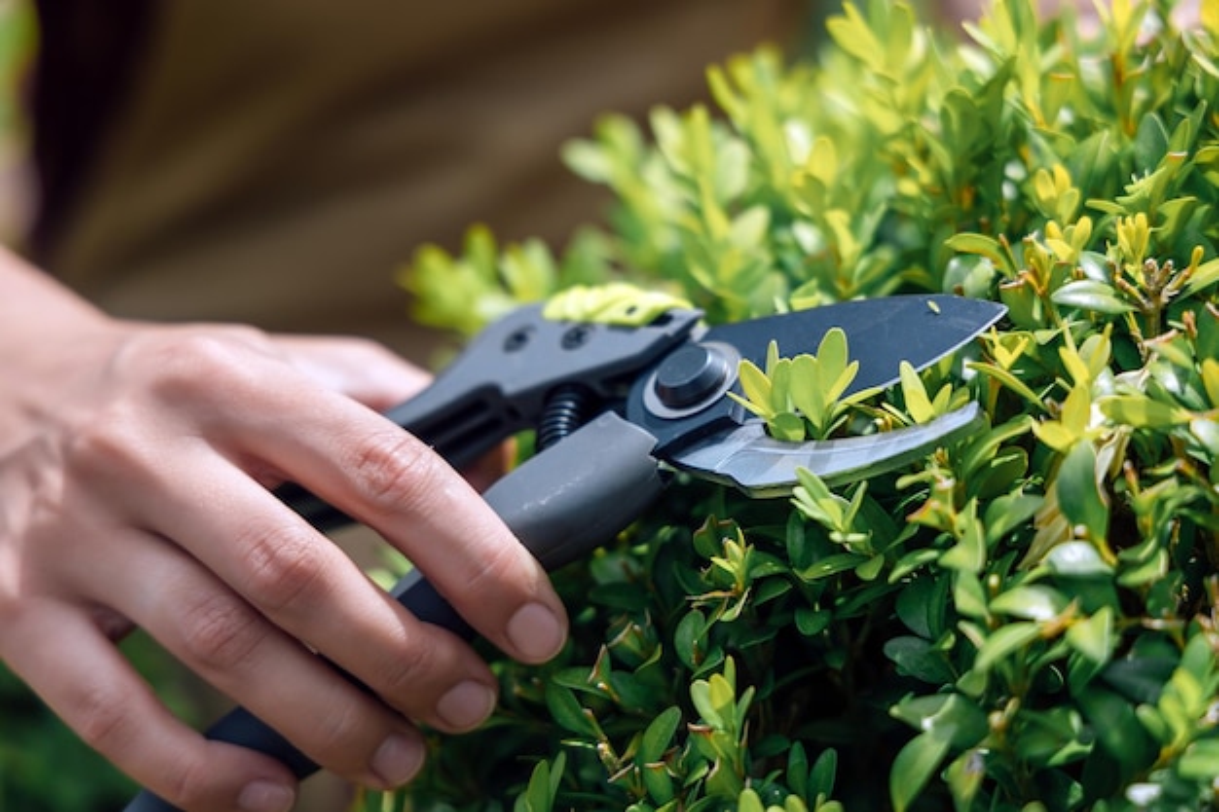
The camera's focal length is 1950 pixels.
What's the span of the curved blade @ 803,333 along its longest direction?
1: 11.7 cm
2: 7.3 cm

2

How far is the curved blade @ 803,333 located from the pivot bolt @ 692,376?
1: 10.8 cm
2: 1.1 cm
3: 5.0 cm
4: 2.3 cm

4

